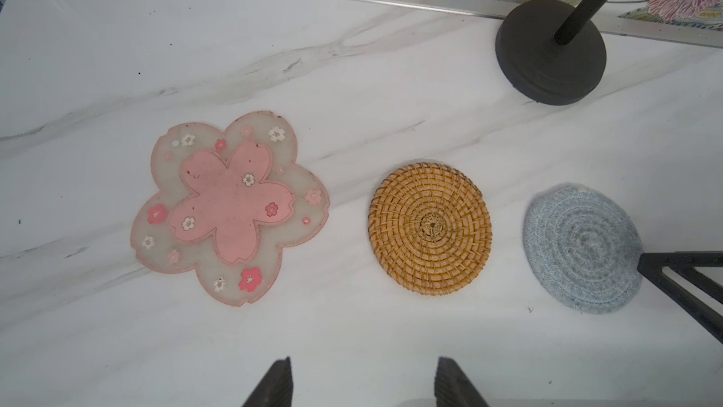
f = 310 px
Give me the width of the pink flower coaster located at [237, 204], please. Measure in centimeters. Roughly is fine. 15 centimeters
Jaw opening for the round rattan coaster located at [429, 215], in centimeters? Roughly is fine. 11 centimeters
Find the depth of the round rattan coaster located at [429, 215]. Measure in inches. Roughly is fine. 10 inches
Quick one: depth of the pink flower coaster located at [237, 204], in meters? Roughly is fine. 0.26 meters
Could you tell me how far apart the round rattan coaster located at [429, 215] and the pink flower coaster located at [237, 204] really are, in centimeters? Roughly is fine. 16 centimeters
